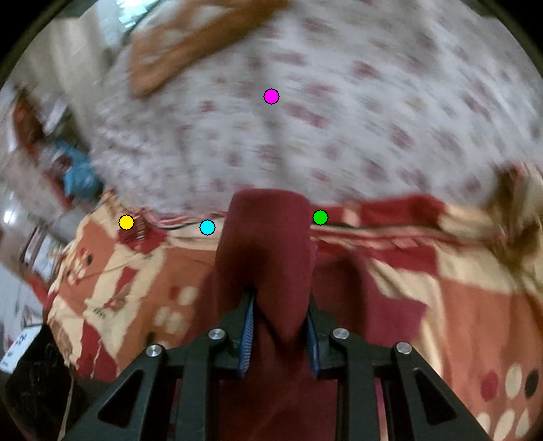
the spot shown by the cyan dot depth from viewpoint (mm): 392
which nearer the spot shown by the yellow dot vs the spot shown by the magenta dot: spot shown by the magenta dot
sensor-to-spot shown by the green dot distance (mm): 291
